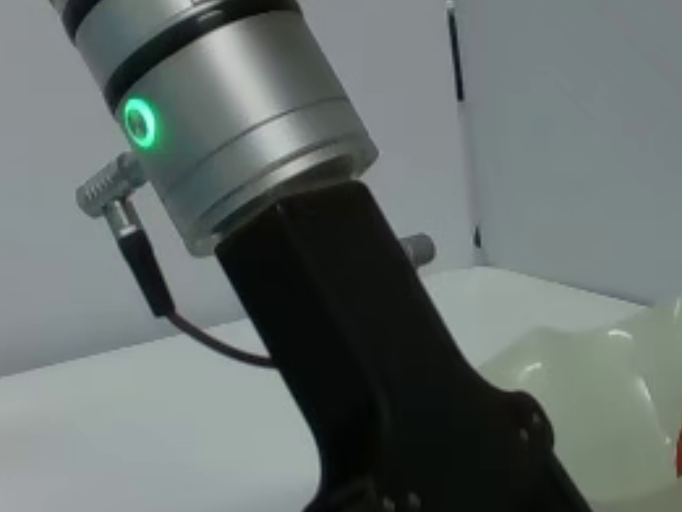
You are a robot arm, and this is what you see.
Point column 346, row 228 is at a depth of 14.7 inches.
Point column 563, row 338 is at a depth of 24.7 inches.
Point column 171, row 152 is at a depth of 15.0 inches.
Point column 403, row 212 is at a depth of 39.5 inches.
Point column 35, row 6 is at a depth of 35.6 inches.
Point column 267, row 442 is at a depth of 28.7 inches.
